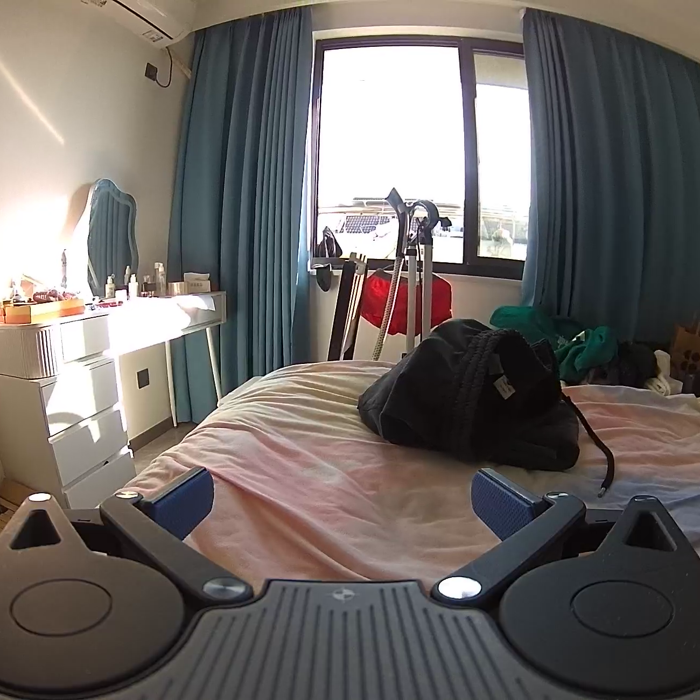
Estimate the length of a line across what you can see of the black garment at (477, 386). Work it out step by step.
True span ≈ 18.4 cm
Opposite edges: (460, 458), (492, 329)
Apparent span = √((492 - 460)² + (458 - 329)²) = 133 px
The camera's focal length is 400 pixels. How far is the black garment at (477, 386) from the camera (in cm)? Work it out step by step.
Depth = focal length × true span / apparent span = 400 × 18.4 / 133 = 55.3 cm
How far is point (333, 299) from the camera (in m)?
2.16
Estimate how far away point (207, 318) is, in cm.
194.9
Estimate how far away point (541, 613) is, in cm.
5.0
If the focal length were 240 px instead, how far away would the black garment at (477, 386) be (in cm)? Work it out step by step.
Depth = focal length × true span / apparent span = 240 × 18.4 / 133 = 33.2 cm
